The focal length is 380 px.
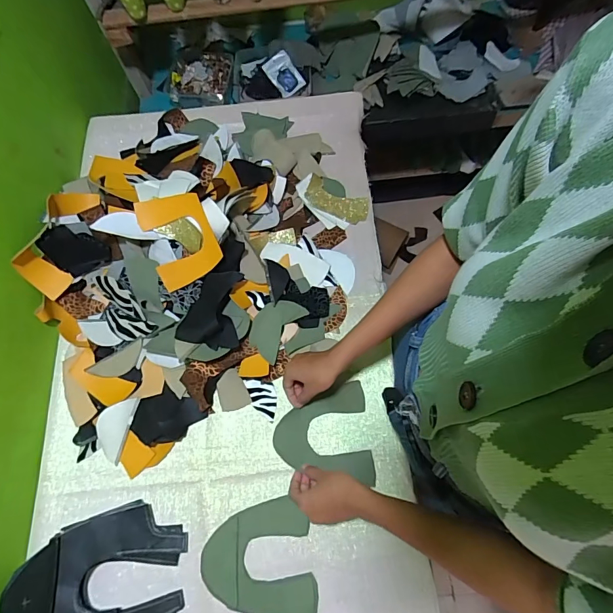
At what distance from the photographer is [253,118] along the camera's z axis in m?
0.83

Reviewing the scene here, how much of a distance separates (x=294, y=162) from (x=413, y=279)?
1.454ft

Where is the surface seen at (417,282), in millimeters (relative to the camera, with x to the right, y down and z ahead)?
(137, -30, 473)

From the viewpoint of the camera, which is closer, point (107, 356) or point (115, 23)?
point (107, 356)

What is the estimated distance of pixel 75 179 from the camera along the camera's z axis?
0.78 meters

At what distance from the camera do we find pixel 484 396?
279mm

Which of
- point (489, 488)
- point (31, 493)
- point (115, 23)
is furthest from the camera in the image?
point (115, 23)

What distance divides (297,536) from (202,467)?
0.18 meters

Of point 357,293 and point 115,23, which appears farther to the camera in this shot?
point 115,23

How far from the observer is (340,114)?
83.7 cm

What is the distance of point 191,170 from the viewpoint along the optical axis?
702mm

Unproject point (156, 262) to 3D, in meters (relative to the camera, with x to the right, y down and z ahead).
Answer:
(-0.254, -0.075, 0.648)

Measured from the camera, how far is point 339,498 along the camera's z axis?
1.593ft

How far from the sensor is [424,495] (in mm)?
490

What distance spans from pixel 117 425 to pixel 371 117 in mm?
884

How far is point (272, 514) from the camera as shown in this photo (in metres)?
0.58

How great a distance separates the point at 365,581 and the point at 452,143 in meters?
1.20

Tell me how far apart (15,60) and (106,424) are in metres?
0.64

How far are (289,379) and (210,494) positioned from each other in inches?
8.65

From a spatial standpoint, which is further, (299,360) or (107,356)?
(107,356)

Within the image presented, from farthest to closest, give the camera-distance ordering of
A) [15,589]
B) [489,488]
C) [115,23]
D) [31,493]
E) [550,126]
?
[115,23] → [31,493] → [15,589] → [489,488] → [550,126]

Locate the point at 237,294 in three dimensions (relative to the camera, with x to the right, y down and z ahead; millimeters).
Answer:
(-124, -22, 686)

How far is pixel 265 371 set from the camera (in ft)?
2.13
